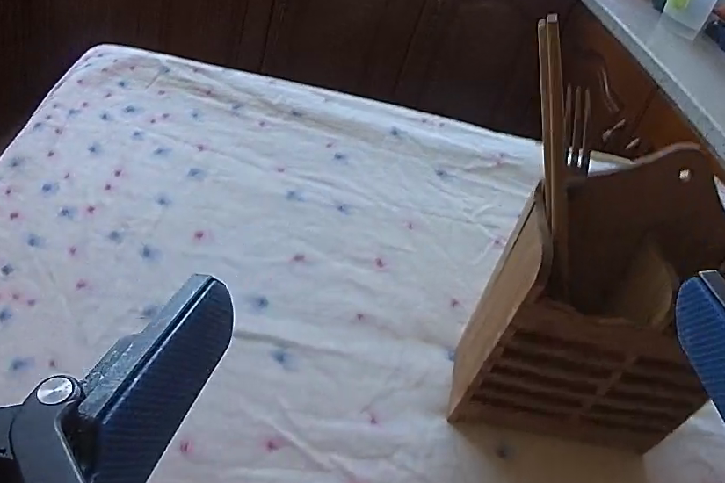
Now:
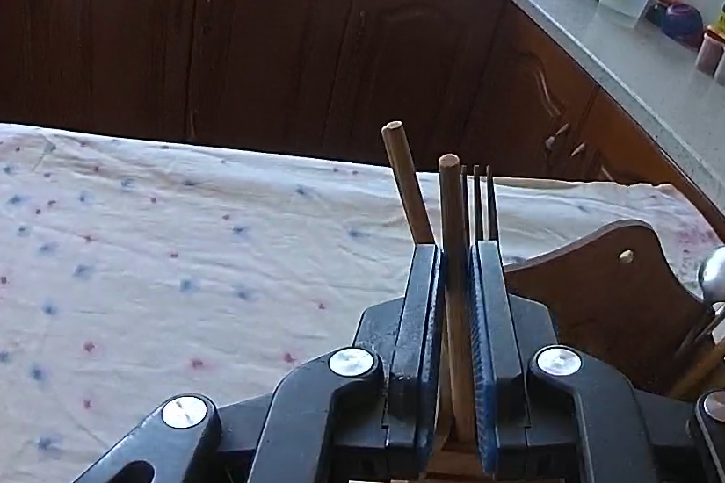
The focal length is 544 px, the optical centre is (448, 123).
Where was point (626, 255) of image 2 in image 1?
[684, 175]
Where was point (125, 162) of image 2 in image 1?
[236, 90]
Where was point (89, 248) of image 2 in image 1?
[201, 155]
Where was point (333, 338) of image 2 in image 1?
[419, 253]
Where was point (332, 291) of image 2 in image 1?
[420, 215]
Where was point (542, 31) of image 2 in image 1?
[608, 32]
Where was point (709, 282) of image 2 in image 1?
out of view
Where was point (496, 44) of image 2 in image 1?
[563, 42]
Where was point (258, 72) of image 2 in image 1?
[334, 44]
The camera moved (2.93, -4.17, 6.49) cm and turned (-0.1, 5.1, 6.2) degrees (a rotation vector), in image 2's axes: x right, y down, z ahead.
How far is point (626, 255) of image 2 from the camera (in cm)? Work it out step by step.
In image 1: (684, 175)
Lens distortion: too large to triangulate
Depth ≈ 21.9 cm
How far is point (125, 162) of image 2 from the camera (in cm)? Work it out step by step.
In image 1: (236, 90)
Lens distortion: too large to triangulate
Depth ≈ 40.9 cm
